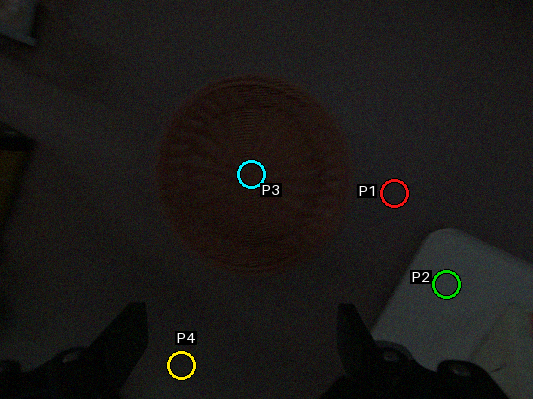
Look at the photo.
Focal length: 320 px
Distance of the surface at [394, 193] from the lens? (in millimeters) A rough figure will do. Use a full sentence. The picture puts the surface at [394, 193] at a depth of 495mm.
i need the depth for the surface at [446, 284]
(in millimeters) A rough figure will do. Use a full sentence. The surface at [446, 284] appears at a camera distance of 498mm.
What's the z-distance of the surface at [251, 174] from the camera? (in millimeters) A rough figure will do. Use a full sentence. The camera depth at the surface at [251, 174] is 509mm.
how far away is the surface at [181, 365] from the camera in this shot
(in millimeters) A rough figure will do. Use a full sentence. From the viewpoint of this photo, the surface at [181, 365] is 583mm away.
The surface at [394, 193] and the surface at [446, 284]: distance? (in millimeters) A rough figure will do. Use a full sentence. The 3D distance between the surface at [394, 193] and the surface at [446, 284] comes to 162mm.
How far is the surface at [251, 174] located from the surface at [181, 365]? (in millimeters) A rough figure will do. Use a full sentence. Measured in 3D, the distance from the surface at [251, 174] to the surface at [181, 365] is 373mm.
